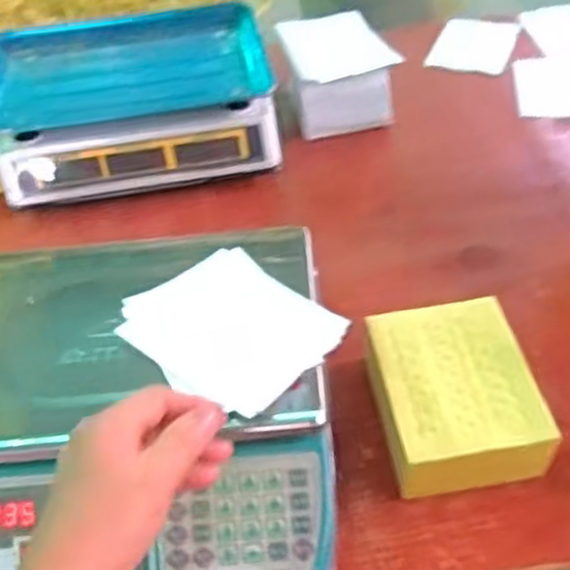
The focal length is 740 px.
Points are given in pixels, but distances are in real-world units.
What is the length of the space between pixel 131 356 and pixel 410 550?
0.264 m

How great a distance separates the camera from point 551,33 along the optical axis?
111.9cm

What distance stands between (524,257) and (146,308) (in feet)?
1.304

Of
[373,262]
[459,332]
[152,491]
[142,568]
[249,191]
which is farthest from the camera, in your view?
[249,191]

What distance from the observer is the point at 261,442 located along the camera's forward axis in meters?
0.526

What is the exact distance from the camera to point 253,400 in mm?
531

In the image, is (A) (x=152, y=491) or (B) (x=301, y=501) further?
(B) (x=301, y=501)

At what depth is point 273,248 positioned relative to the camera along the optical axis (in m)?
0.658

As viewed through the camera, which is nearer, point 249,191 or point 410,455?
point 410,455

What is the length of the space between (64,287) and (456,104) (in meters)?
0.602

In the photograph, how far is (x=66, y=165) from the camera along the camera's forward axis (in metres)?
0.865

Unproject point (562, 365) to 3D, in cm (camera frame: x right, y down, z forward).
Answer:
(25.2, 7.3, 65.9)

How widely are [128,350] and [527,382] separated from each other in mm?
314

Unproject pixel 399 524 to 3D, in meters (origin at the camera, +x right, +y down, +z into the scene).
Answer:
(0.091, 0.189, 0.562)

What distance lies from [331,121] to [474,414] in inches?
19.09

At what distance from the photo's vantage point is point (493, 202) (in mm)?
849

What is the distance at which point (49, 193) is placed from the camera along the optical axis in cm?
87.5

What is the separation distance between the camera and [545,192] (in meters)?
0.850

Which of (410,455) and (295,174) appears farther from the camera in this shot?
(295,174)

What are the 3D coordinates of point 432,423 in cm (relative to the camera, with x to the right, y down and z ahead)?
(11.3, 10.6, 55.4)

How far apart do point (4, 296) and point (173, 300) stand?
0.488 ft

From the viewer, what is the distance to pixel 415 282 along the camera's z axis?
769 millimetres

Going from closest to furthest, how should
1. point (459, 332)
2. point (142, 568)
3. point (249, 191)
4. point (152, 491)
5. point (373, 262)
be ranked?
point (152, 491) < point (142, 568) < point (459, 332) < point (373, 262) < point (249, 191)
